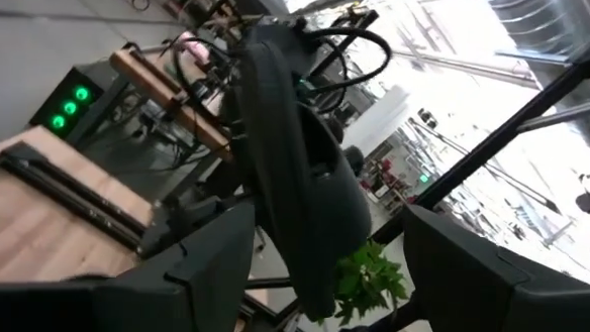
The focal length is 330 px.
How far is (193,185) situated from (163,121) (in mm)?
1132

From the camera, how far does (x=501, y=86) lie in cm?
353.6

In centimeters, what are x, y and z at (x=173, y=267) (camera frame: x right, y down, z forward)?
(-2.4, 2.0, 6.4)

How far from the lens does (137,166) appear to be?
241.9cm

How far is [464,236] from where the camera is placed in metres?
0.08

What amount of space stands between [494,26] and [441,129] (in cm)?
191.5

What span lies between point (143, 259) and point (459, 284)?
0.80 m

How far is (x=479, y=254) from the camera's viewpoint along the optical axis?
6.8 cm

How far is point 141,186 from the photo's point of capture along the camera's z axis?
2.30m

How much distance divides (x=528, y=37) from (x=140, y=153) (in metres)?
2.98

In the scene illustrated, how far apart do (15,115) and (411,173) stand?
4643 mm

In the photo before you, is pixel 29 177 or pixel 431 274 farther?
pixel 29 177

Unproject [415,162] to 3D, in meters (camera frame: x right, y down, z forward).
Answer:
(1.867, -0.047, 4.995)

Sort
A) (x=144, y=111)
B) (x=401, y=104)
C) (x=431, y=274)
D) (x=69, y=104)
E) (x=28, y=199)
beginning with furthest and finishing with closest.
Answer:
(x=401, y=104) > (x=144, y=111) > (x=69, y=104) > (x=28, y=199) > (x=431, y=274)

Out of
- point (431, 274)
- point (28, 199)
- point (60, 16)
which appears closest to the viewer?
point (431, 274)

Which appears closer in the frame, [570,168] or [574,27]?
[574,27]

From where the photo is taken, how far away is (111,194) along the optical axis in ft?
2.69

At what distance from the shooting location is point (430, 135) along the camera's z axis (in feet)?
15.98

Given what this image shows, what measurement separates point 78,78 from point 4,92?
606 millimetres

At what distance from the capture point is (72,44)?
3266 mm

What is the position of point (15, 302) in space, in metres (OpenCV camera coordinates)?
(-0.029, 0.014, 0.035)

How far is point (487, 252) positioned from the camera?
70 mm

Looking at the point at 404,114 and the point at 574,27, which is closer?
the point at 574,27
